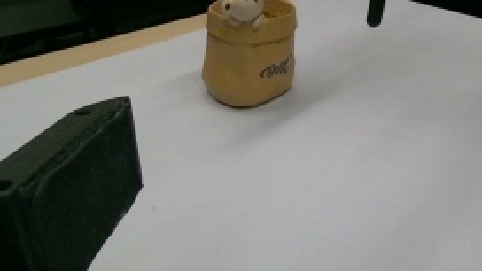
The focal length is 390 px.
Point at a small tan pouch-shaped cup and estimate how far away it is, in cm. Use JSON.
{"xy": [248, 61], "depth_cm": 31.1}
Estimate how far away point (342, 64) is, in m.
0.42
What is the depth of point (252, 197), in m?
0.24
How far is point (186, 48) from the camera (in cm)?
43.8
